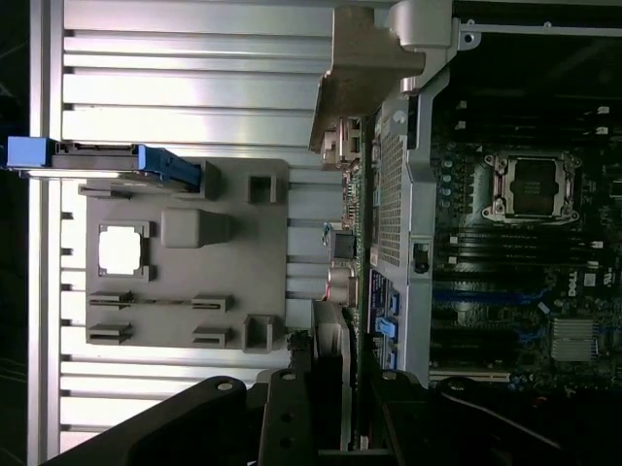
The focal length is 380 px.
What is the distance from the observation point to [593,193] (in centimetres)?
39.6

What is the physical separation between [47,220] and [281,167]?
26.8 cm

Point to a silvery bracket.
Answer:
(364, 68)

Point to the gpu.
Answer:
[352,238]

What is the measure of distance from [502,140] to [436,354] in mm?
234

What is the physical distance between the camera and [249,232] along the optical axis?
0.414 metres

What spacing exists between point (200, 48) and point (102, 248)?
23.9 centimetres

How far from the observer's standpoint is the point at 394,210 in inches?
11.76

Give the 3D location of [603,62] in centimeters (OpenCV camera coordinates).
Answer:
(23.3, -13.9, 30.0)

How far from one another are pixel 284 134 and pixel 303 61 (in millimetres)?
81

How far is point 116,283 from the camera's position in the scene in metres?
0.411

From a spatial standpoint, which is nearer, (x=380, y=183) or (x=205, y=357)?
(x=380, y=183)

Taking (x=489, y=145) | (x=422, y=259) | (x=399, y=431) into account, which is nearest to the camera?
(x=399, y=431)

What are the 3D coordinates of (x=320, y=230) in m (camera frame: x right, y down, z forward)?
(0.011, -0.008, 0.418)

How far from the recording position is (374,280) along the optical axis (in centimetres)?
40.3

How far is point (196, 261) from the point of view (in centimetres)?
41.4

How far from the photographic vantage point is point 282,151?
0.415 meters

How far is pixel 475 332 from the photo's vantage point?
40.1cm

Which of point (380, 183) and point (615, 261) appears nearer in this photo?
point (380, 183)
